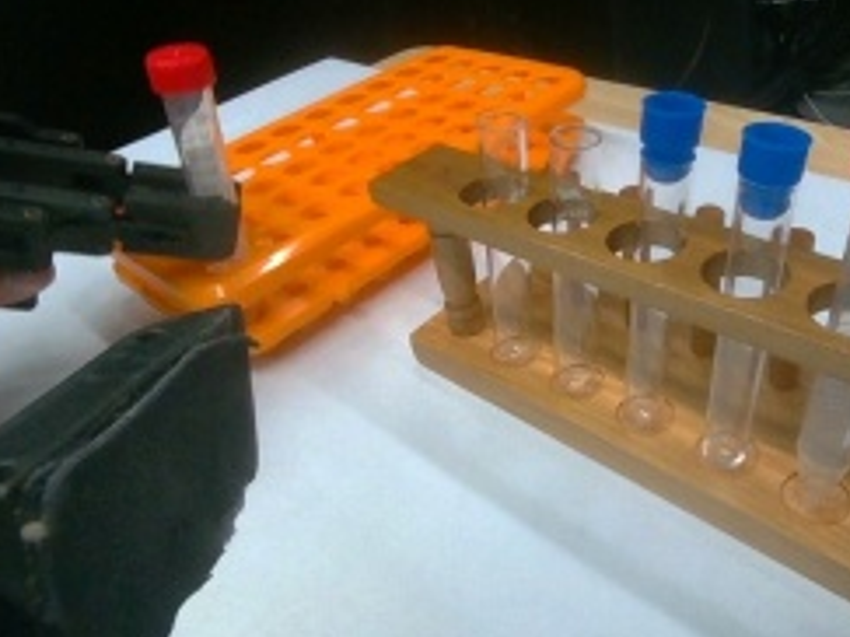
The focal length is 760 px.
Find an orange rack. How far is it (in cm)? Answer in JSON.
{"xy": [327, 243], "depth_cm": 31.9}
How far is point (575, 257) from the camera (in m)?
0.21
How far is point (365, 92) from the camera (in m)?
0.44
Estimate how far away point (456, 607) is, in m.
0.23
